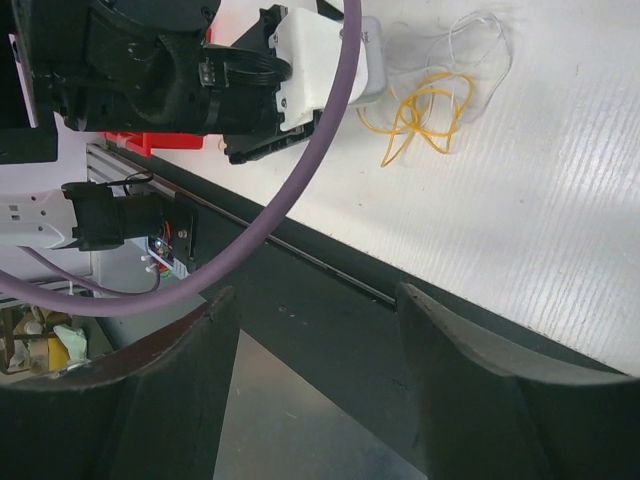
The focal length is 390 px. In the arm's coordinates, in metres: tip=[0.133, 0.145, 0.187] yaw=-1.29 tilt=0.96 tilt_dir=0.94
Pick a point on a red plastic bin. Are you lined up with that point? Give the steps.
Red plastic bin: pixel (141, 144)
Where the gripper would land, going straight down: (485, 236)
Error right in the image ≈ -0.376 m
Error up in the image ≈ 0.083 m
Image right, in the arm's axes = (cos(yaw), sin(yaw)) = (cos(-1.29), sin(-1.29)) = (0.277, -0.961)
Image up, in the arm's axes = (-sin(yaw), cos(yaw)) = (0.961, 0.277)
Move = error right × image right + error up × image up = -0.376 × (0.277, -0.961) + 0.083 × (0.961, 0.277) = (-0.024, 0.384) m
Goal = tip + move = (0.133, 0.145) + (-0.024, 0.384) = (0.109, 0.529) m
Distance to move = √((-0.024)² + 0.384²) = 0.385 m
Lined up (within 0.02 m)? 0.385 ≥ 0.02, so no
